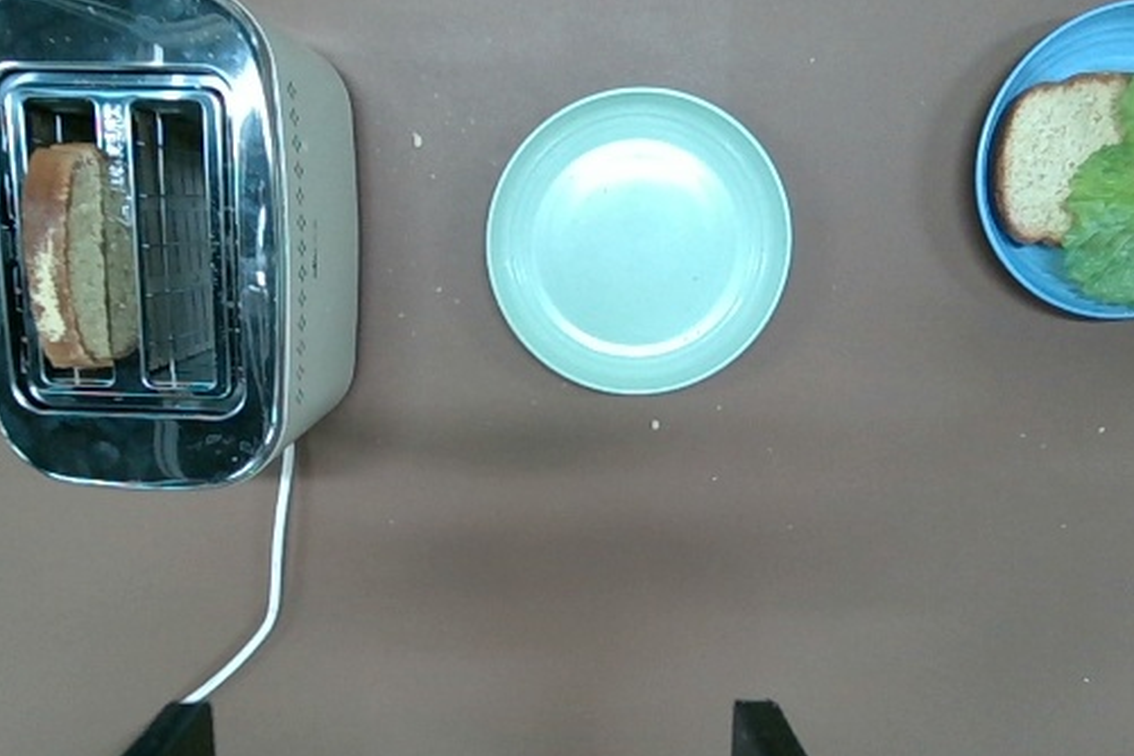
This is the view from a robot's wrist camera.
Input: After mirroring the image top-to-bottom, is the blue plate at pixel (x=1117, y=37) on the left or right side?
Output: right
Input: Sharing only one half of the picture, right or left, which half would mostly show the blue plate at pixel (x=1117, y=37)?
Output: right
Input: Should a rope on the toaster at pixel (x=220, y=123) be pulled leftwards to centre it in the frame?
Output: no
